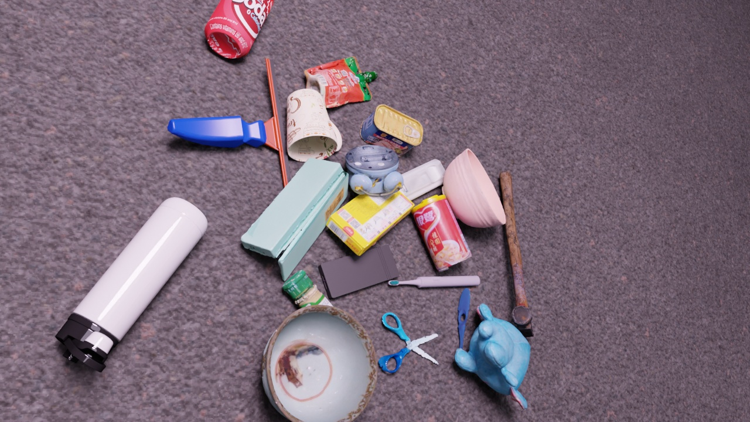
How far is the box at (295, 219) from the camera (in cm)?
83.0
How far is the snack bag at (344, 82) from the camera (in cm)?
96.8
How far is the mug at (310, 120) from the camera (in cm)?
89.2
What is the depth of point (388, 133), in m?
0.939
